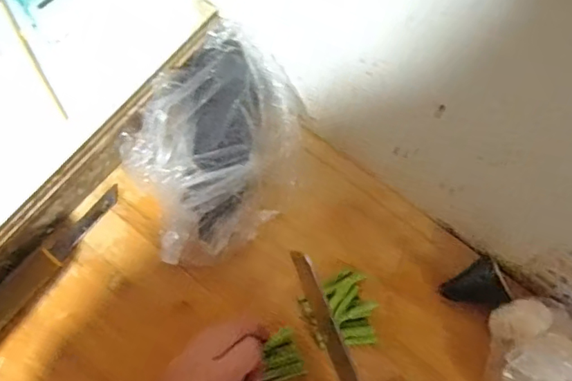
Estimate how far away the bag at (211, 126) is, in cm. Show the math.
Edge pixels: (160, 234), (302, 106)
Actual size ~ 17.0 cm
Size in the image = sqrt((302 - 160)**2 + (234 - 106)**2) = 191 px
Focal length ~ 540 px
Distance from the camera = focal length * actual size / size in the image = 540 * 17.0 / 191 = 48.1 cm
